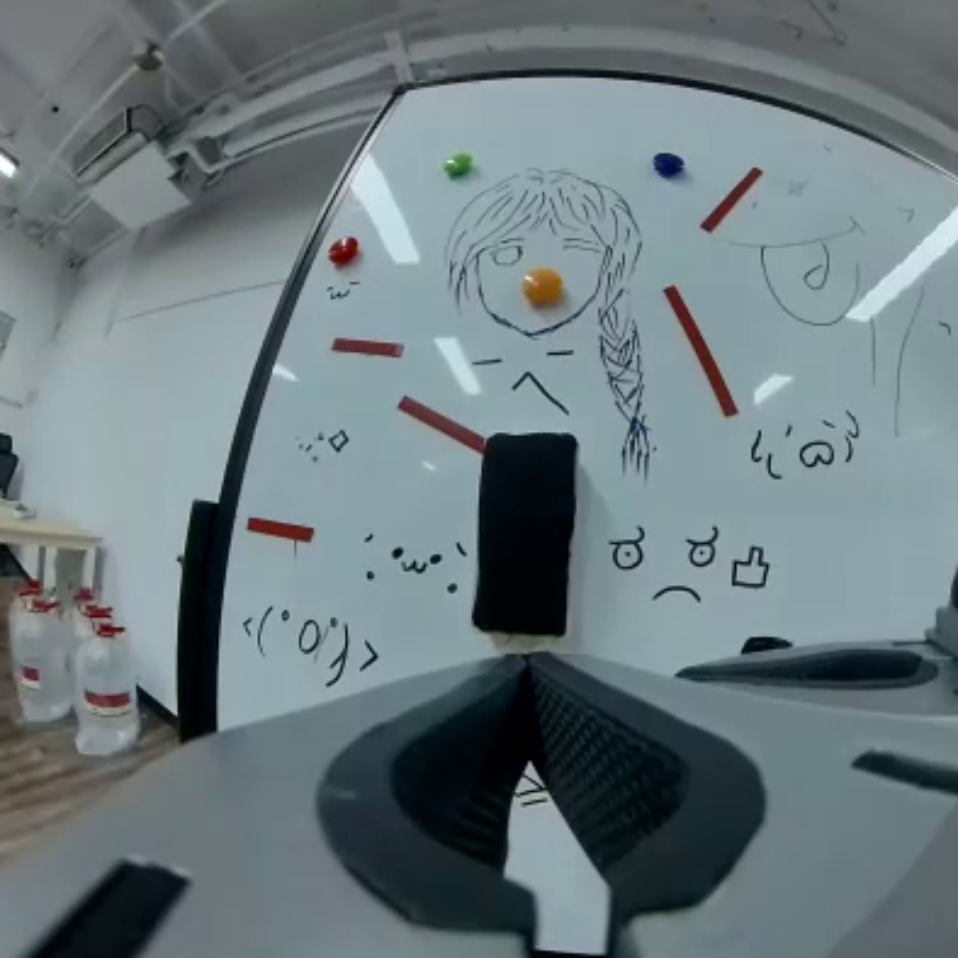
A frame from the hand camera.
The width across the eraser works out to 5.3 centimeters.
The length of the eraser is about 11.1 centimeters.
